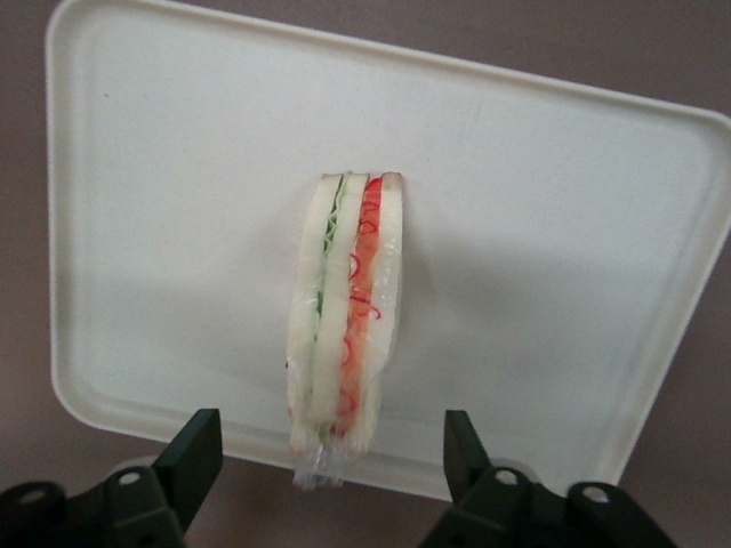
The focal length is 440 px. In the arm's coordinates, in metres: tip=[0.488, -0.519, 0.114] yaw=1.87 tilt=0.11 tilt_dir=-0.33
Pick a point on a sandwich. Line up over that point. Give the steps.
Sandwich: pixel (345, 314)
Spot straight below the gripper: (349, 364)
Error right in the picture: about -0.002 m
Error up in the picture: about 0.024 m
Picture right, in the arm's axes = (cos(yaw), sin(yaw)) = (cos(1.87), sin(1.87)) = (-0.295, 0.956)
Picture up, in the arm's axes = (-sin(yaw), cos(yaw)) = (-0.956, -0.295)
Move = error right * picture right + error up * picture up = -0.002 * (-0.295, 0.956) + 0.024 * (-0.956, -0.295) = (-0.022, -0.009) m
Target = tip + move = (0.488, -0.519) + (-0.022, -0.009) = (0.466, -0.528) m
Distance to move = sqrt((-0.022)^2 + (-0.009)^2) = 0.024 m
Lined up before the move (within 0.02 m)? 0.024 >= 0.02, so no
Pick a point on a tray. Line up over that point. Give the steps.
Tray: pixel (548, 206)
Spot straight below the gripper: (349, 364)
Error right in the picture: about 0.108 m
Error up in the picture: about 0.067 m
Picture right, in the arm's axes = (cos(yaw), sin(yaw)) = (cos(1.87), sin(1.87)) = (-0.295, 0.956)
Picture up, in the arm's axes = (-sin(yaw), cos(yaw)) = (-0.956, -0.295)
Move = error right * picture right + error up * picture up = 0.108 * (-0.295, 0.956) + 0.067 * (-0.956, -0.295) = (-0.096, 0.083) m
Target = tip + move = (0.488, -0.519) + (-0.096, 0.083) = (0.392, -0.436) m
Distance to move = sqrt((-0.096)^2 + 0.083^2) = 0.127 m
Lined up before the move (within 0.02 m)? 0.127 >= 0.02, so no
